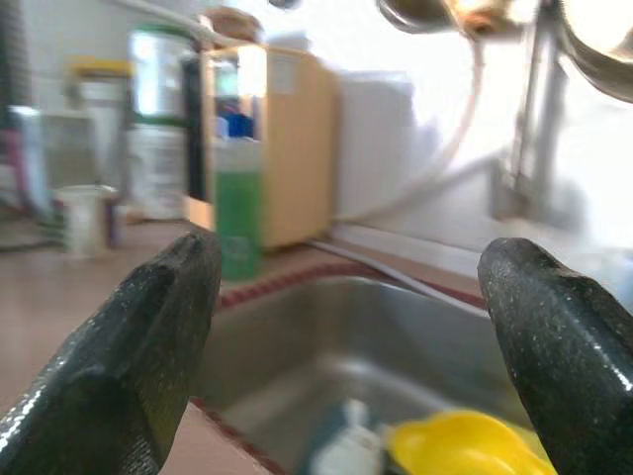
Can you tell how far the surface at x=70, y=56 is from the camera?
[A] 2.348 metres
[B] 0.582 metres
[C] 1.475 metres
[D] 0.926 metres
[D]
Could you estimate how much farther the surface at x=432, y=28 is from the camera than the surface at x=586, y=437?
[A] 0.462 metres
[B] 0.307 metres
[A]
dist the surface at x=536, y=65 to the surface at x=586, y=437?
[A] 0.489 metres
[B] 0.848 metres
[A]
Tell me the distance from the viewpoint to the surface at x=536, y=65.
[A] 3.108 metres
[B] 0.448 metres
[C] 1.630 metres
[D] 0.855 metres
[B]
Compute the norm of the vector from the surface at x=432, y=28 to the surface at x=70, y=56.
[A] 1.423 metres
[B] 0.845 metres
[B]
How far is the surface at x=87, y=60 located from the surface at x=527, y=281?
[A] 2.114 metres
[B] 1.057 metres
[B]
